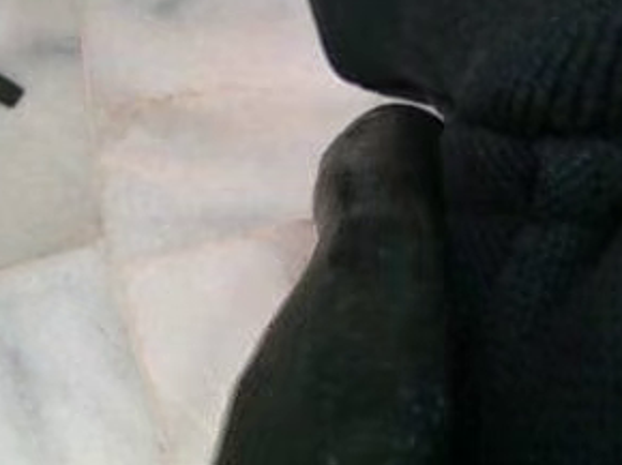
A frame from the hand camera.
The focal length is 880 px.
Need to know if pixel <18, 168> is further from the camera than pixel <608, 219>. True or false?
=> True.
distance from camera to pixel <157, 367>? (in cm)
=> 79.6cm.
how about pixel <131, 395>, is it farther than 100cm from the camera
True or false?
=> False.
